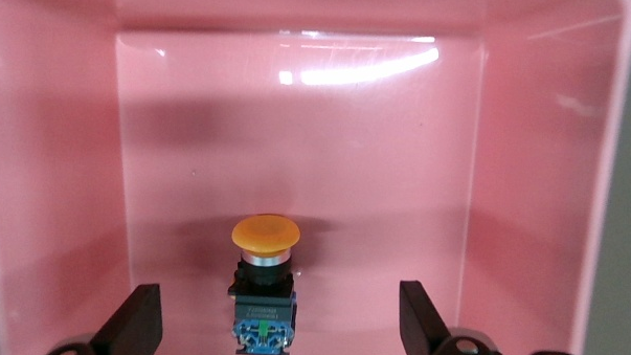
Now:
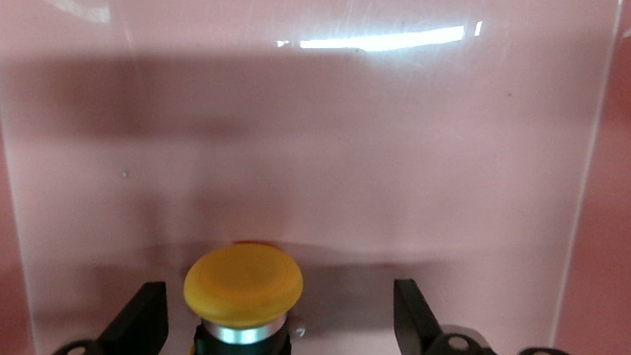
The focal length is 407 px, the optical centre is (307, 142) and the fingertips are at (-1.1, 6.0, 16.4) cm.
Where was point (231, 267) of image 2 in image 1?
[258, 226]
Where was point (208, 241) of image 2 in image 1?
[243, 214]
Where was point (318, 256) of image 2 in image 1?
[310, 222]
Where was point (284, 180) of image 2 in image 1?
[289, 176]
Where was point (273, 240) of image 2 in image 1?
[282, 213]
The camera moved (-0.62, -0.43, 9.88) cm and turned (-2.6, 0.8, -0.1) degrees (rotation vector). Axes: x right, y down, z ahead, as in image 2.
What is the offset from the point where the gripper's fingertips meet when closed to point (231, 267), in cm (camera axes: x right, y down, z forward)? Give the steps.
In image 1: (258, 226)
Lens distortion: small
Without the rotation = (258, 226) rotated by (2.6, -0.8, 0.1) degrees = (253, 207)
Disparity in y = 207 − 267 = -60 px
Pixels from centre = 207 − 142 = 65 px
Depth = (focal length × move down − pixels from centre × move ahead) / disparity = (407 × (-0.43) − 65 × 9.88) / (-60) = (-175.01 − 642.2) / (-60) = -817.21 / (-60) = 13.6 cm
Right of the camera = (x − centre x) × depth / focal length = (231 − 307) × 13.6 / 407 = -2.5 cm
Down from the camera = (y − centre y) × depth / focal length = (267 − 142) × 13.6 / 407 = 4.2 cm
From the fingertips = (right, down, depth) − fingertips = (-2.5, 4.2, 13.6) − (-1.1, 6.0, 16.4) = (-1.4, -1.8, -2.8) cm
If I closed now, would that point be between the fingertips? no
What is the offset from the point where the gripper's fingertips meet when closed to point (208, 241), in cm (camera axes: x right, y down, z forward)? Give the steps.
In image 1: (243, 214)
Lens distortion: small
Without the rotation = (243, 214) rotated by (2.6, -0.8, 0.1) degrees = (238, 195)
Disparity in y = 195 − 241 = -46 px
Pixels from centre = 195 − 142 = 53 px
Depth = (focal length × move down − pixels from centre × move ahead) / disparity = (407 × (-0.43) − 53 × 9.88) / (-46) = (-175.01 − 523.64) / (-46) = -698.65 / (-46) = 15.2 cm
Right of the camera = (x − centre x) × depth / focal length = (208 − 307) × 15.2 / 407 = -3.7 cm
Down from the camera = (y − centre y) × depth / focal length = (241 − 142) × 15.2 / 407 = 3.7 cm
From the fingertips = (right, down, depth) − fingertips = (-3.7, 3.7, 15.2) − (-1.1, 6.0, 16.4) = (-2.6, -2.3, -1.2) cm
If I closed now, would that point be between the fingertips? no
